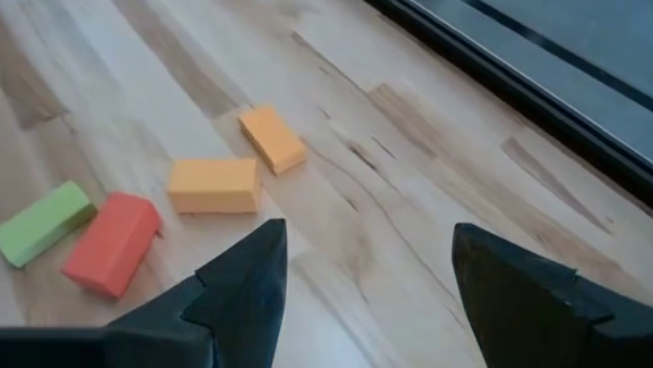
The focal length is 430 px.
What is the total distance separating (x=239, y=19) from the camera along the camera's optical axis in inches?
17.95

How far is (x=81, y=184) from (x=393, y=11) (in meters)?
0.342

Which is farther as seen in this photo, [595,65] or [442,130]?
[595,65]

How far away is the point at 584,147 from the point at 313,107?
0.232 metres

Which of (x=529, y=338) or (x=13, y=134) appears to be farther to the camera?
(x=13, y=134)

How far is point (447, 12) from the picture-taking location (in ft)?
6.561

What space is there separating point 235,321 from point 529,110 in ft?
1.229

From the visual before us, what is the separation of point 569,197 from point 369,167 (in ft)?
0.519

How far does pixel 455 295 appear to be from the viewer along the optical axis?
28.8 centimetres

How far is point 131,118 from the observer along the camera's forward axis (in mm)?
374

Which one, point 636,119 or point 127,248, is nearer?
point 127,248

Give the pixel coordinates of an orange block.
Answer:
(213, 184)

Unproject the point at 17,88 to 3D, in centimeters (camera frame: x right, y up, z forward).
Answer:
(-28.4, 8.8, 39.3)

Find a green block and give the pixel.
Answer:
(44,221)

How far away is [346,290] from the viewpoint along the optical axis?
29.0cm

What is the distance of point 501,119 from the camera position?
1.239 ft

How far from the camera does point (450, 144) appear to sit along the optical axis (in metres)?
0.361

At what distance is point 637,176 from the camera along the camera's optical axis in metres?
0.325

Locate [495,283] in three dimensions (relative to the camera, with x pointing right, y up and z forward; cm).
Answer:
(3.3, -2.0, 8.4)

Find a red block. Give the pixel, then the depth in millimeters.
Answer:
(114, 242), 275 millimeters
